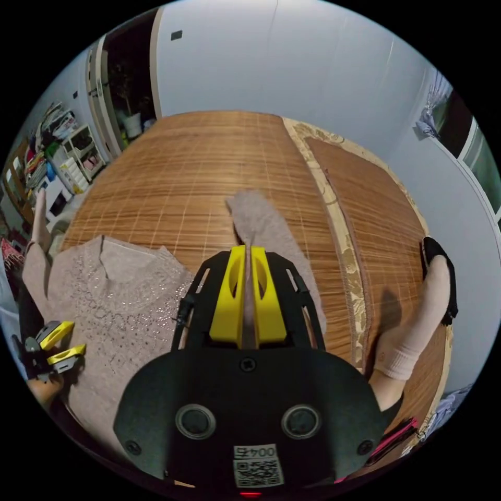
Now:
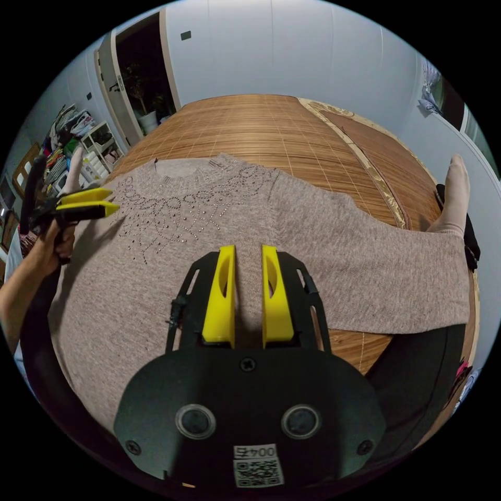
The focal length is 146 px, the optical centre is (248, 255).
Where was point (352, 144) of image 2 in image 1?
[332, 204]
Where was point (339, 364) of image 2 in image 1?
on the gripper
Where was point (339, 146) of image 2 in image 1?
[314, 214]
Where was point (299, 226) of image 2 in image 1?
hidden
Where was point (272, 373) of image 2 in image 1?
on the gripper
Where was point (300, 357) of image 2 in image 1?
on the gripper
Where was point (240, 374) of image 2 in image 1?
on the gripper
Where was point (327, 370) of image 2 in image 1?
on the gripper
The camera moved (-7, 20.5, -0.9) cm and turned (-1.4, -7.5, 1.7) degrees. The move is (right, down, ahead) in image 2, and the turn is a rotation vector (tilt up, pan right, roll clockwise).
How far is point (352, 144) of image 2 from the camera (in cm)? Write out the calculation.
Same point in image 1: (332, 204)
Lens distortion: too large to triangulate
Depth ≈ 32.0 cm
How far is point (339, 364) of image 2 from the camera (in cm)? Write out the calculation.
Same point in image 1: it moves with the camera, so can't triangulate
Depth ≈ 4.2 cm
